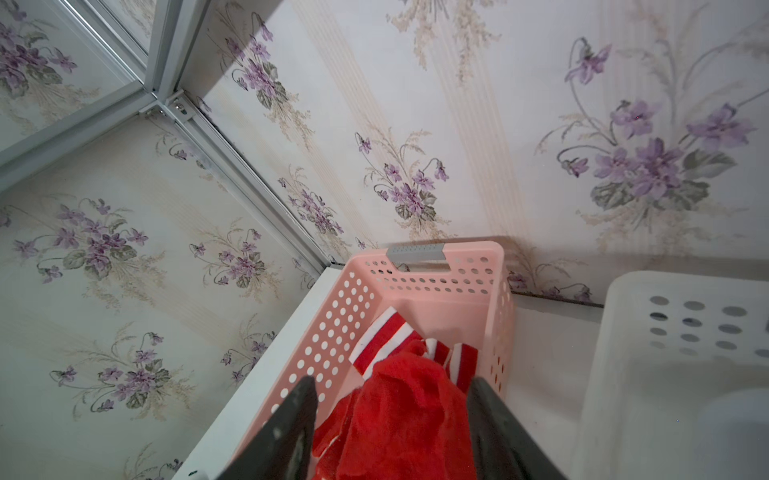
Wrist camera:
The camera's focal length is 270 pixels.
Measured along the approach axis, the fingertips are short of the pink perforated plastic basket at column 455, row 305 by 7.8 in.
Relative to the end effector, the pink perforated plastic basket falls on the right.
